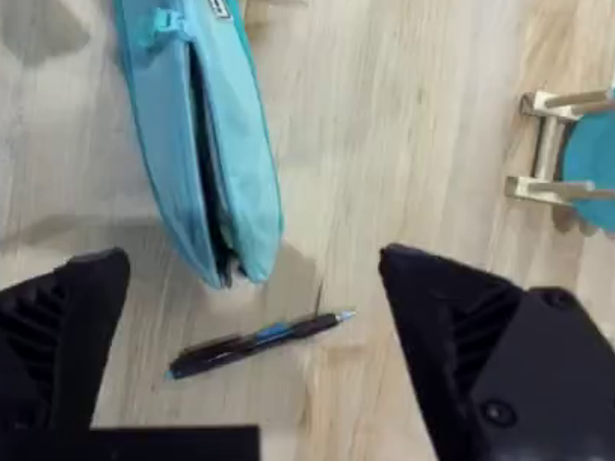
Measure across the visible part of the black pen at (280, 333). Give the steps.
Actual size ~ 14.4 cm
Edges: (169, 368), (353, 312)
Apparent size = sqrt((353 - 169)**2 + (368 - 312)**2) = 192 px
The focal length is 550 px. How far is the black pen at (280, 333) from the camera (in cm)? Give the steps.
Distance from the camera = focal length * actual size / apparent size = 550 * 14.4 / 192 = 41.2 cm
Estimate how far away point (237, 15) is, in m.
0.375
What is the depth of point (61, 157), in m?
0.375
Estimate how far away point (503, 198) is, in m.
0.450
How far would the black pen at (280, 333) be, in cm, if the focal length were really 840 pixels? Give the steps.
Distance from the camera = focal length * actual size / apparent size = 840 * 14.4 / 192 = 63.0 cm
